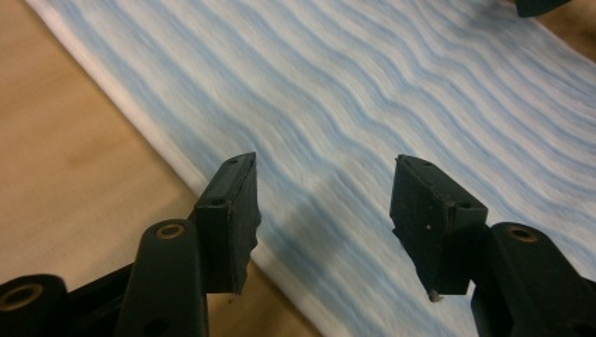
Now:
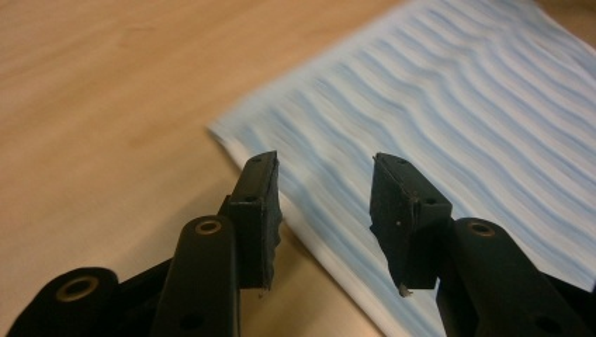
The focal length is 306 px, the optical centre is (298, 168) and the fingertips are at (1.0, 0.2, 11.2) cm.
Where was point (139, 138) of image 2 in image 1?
[80, 156]
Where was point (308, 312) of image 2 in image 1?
out of view
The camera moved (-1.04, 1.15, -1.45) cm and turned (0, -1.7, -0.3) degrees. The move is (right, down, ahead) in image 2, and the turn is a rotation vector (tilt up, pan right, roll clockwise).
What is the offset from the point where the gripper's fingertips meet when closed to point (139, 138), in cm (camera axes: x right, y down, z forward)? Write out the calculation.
Match in image 1: (80, 156)
Lens distortion: small
With the camera's turn undone = (80, 156) rotated by (0, 1.7, 0.3) degrees = (93, 155)
Shift in x = 93 - 139 = -46 px
Pixels from centre = 93 - 298 = -205 px
Depth = (focal length * move right - pixels from centre * move ahead) / shift = (306 * (-1.04) - (-205) * (-1.45)) / (-46) = (-318.24 - 297.25) / (-46) = -615.49 / (-46) = 13.4 cm
Right of the camera = (x - centre x) * depth / focal length = (139 - 298) * 13.4 / 306 = -7.0 cm
Down from the camera = (y - centre y) * depth / focal length = (138 - 168) * 13.4 / 306 = -1.3 cm
From the fingertips = (right, down, depth) - fingertips = (-7.0, -1.3, 13.4) - (1.0, 0.2, 11.2) = (-8.0, -1.5, 2.2) cm
Between the fingers? no
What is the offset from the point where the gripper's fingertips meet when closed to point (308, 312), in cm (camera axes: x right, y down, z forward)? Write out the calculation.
Match in image 1: out of view, so can't triangulate
Depth by eye ≈ 12.3 cm
Right of the camera = (x - centre x) * depth / focal length = (308 - 298) * 12.3 / 306 = 0.4 cm
Down from the camera = (y - centre y) * depth / focal length = (312 - 168) * 12.3 / 306 = 5.8 cm
From the fingertips = (right, down, depth) - fingertips = (0.4, 5.8, 12.3) - (1.0, 0.2, 11.2) = (-0.6, 5.6, 1.1) cm
Between the fingers? no
